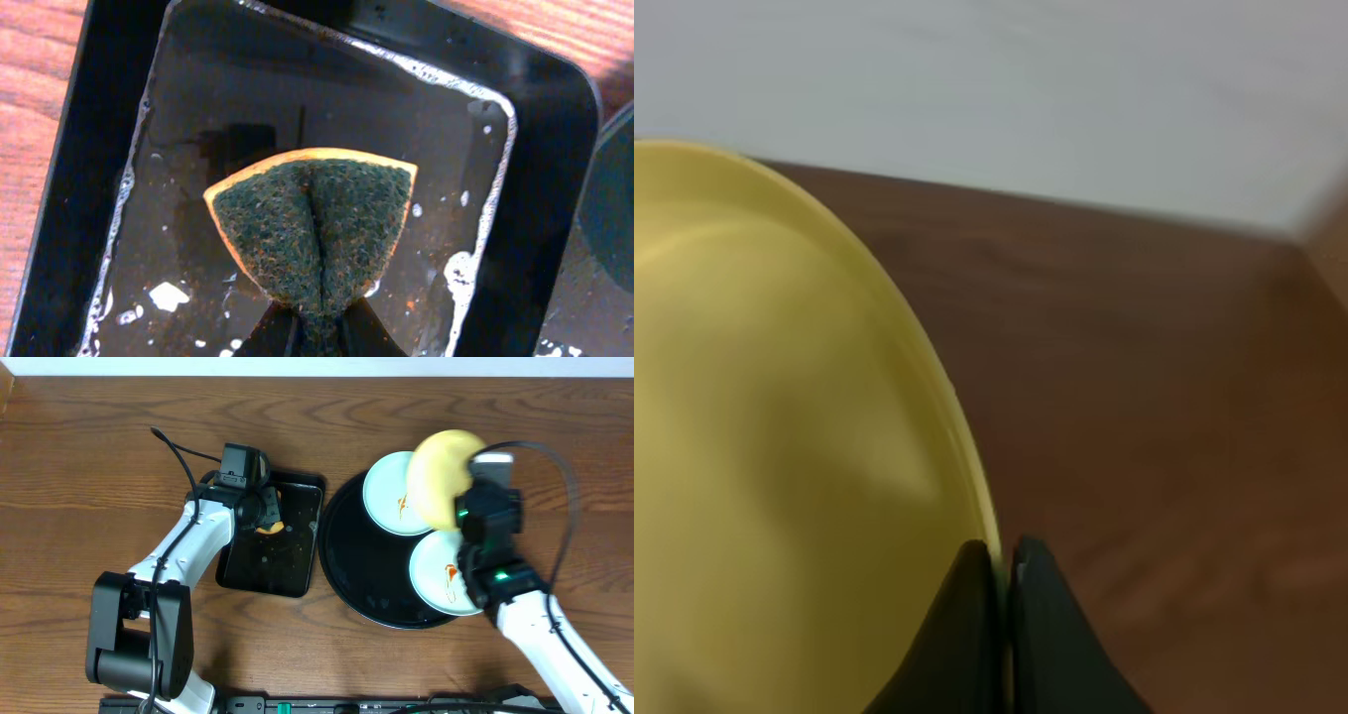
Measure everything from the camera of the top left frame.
shallower of the folded sponge @ (316, 233) and the surface at (481, 339): The folded sponge @ (316, 233)
deeper object, the surface at (453, 304) vs the surface at (192, 290): The surface at (453, 304)
the surface at (311, 200)–the surface at (67, 180) distance: 7.7cm
the surface at (160, 156) camera range: 12.8cm
camera range gap the surface at (155, 287) over the surface at (311, 200): 5.2cm
the surface at (67, 180) depth (from camera): 9.7cm
real distance the surface at (155, 287) to the folded sponge @ (316, 233): 9.2cm
direct distance the surface at (481, 339)–the surface at (453, 304): 2.1cm
